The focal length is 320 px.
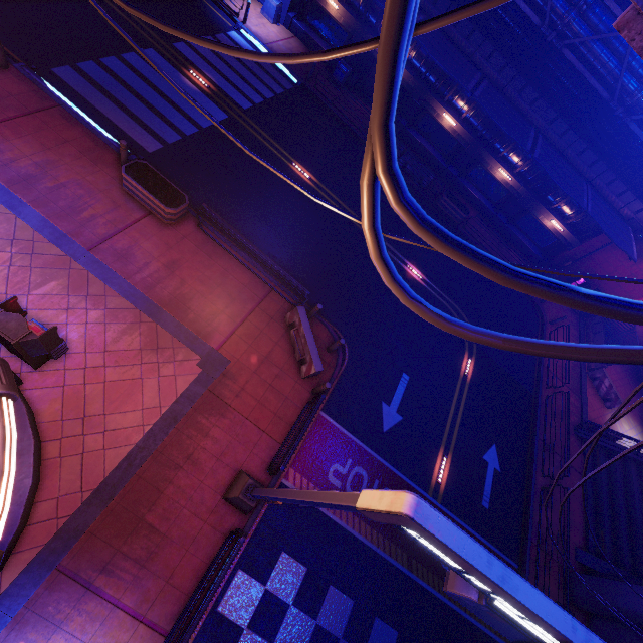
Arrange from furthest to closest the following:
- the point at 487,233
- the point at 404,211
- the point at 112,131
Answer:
the point at 487,233 → the point at 112,131 → the point at 404,211

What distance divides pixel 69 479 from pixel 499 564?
9.11 m

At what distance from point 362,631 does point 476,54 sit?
26743mm

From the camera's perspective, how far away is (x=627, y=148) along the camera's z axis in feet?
57.8

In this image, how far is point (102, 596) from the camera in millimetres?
7223

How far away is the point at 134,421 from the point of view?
8.80 m

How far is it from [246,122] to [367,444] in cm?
1618

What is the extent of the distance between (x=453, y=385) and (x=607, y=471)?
10.4 m

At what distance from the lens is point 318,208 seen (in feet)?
52.8

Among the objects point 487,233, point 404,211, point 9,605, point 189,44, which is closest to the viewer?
point 404,211

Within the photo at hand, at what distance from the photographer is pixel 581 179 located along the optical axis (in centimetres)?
1873

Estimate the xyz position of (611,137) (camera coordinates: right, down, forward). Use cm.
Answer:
(1619, -1029, 1795)

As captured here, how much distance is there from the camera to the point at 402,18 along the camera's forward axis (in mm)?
2166

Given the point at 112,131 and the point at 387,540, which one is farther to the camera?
the point at 112,131

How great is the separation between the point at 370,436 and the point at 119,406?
27.6 feet

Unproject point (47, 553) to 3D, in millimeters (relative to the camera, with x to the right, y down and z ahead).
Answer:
(-6034, 5104, 7086)

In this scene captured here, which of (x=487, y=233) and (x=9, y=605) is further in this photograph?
(x=487, y=233)

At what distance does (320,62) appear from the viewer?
2183 cm

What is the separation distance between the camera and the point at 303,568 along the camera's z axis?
9.45 meters

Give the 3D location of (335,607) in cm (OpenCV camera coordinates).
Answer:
(40, 836, 941)

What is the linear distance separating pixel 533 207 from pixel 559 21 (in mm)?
9903

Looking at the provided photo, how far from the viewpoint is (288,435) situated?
414 inches
